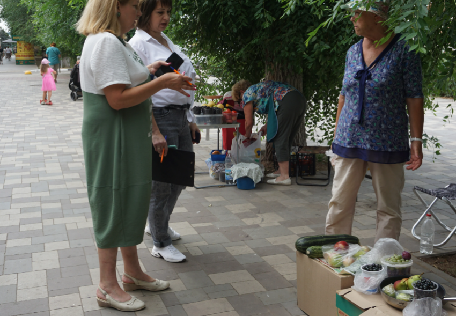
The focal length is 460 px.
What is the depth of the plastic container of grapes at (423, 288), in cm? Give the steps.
Edge pixels: (412, 287), (438, 287)
Physical size ≈ 12.3 cm
Size in the image = 438 - 412 = 26 px
Depth = focal length * physical size / size in the image = 460 * 12.3 / 26 = 217.6 cm
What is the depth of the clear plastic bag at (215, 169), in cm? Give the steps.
Edge pixels: (210, 158), (210, 177)
Physical size ≈ 25.9 cm
Size in the image = 177 - 158 = 19 px
Depth = focal length * physical size / size in the image = 460 * 25.9 / 19 = 627.1 cm
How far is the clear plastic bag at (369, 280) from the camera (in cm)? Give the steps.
Edge pixels: (379, 264), (364, 293)
Physical size ≈ 17.6 cm
Size in the image = sqrt((379 - 364)^2 + (293 - 264)^2) = 33 px
Depth = focal length * physical size / size in the image = 460 * 17.6 / 33 = 245.3 cm
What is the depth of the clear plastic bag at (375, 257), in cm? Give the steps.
Edge pixels: (343, 269), (398, 242)
Physical size ≈ 35.7 cm
Size in the image = sqrt((398 - 343)^2 + (269 - 242)^2) = 61 px
Depth = focal length * physical size / size in the image = 460 * 35.7 / 61 = 269.2 cm
